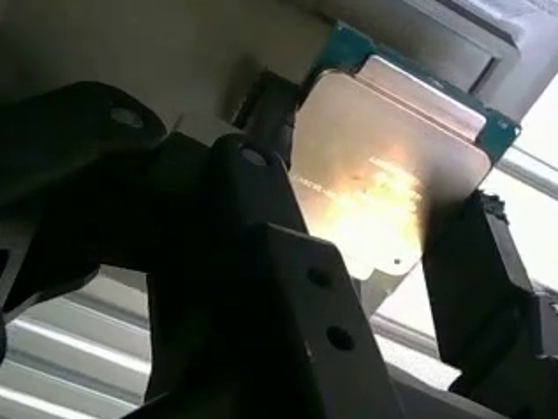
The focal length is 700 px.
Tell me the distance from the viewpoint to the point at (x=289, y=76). Roughly 7.7 in
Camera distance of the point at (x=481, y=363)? Roughly 4.7 in
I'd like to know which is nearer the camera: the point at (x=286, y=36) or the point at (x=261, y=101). The point at (x=261, y=101)
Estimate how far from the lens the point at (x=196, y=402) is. Roughly 2.9 in
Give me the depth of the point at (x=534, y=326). Roughly 4.4 in
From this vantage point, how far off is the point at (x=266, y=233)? Roughly 3.6 in
